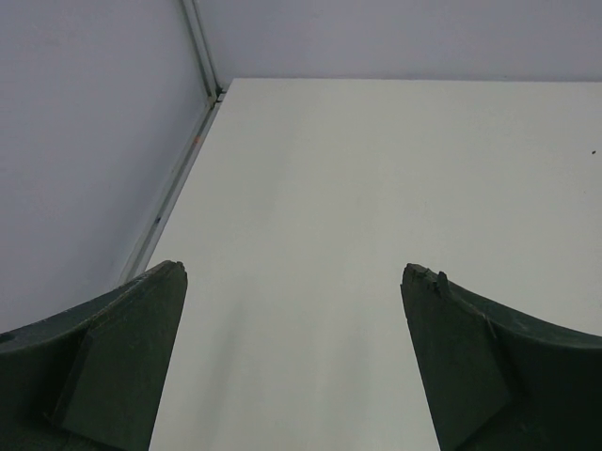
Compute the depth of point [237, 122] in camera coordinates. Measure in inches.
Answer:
24.1 in
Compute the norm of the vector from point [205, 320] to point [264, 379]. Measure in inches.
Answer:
3.7 in
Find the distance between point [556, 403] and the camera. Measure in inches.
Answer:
2.5 in
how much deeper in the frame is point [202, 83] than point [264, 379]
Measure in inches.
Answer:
13.1 in
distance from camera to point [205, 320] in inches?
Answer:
15.9 in
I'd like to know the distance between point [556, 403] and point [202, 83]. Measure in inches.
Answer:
29.1 in
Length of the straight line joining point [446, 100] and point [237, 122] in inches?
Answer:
13.6 in
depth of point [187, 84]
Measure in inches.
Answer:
25.3 in
